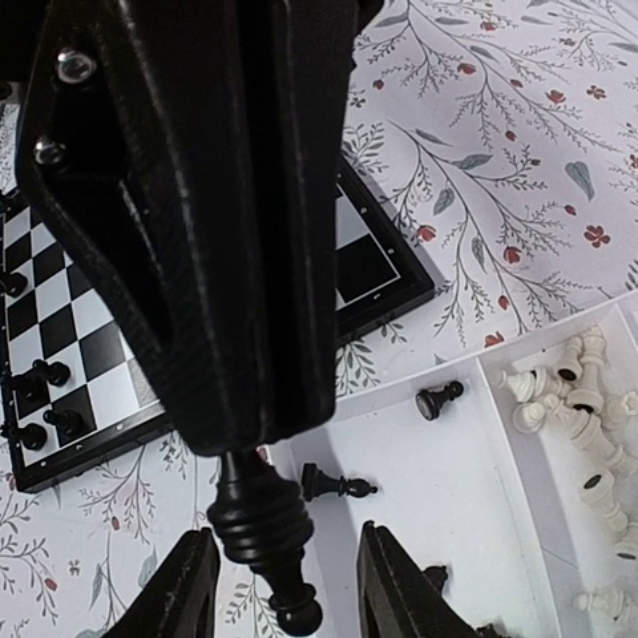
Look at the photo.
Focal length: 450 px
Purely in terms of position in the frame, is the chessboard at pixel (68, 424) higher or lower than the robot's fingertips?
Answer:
In the frame, the chessboard at pixel (68, 424) appears higher than the robot's fingertips.
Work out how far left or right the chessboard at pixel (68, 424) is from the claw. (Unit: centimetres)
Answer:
12.5 cm left to line up with the chessboard at pixel (68, 424).
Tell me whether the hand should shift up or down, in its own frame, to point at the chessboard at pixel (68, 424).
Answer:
For pointing at the chessboard at pixel (68, 424), the required vertical shift in the gripper frame is down.
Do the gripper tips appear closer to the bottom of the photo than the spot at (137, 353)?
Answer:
Yes.
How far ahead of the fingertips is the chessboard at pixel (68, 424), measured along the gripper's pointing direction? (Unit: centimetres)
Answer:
13.2 cm.
